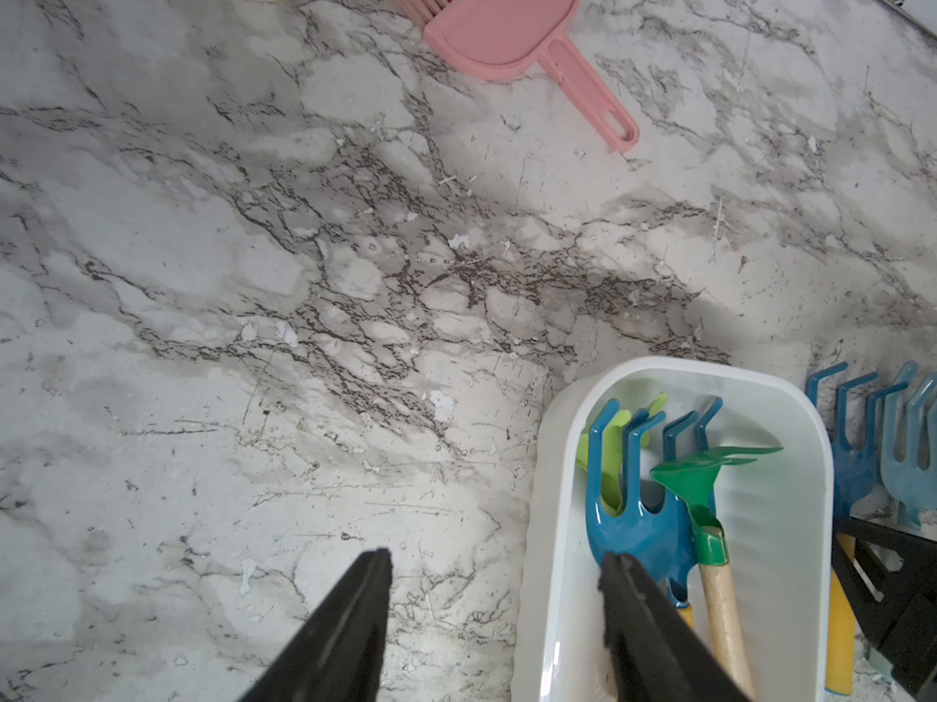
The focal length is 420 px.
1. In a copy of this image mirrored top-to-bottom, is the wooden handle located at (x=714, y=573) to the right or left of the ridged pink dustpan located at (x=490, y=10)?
right
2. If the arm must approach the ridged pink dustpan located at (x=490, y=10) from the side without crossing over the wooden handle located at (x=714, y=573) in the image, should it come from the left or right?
left
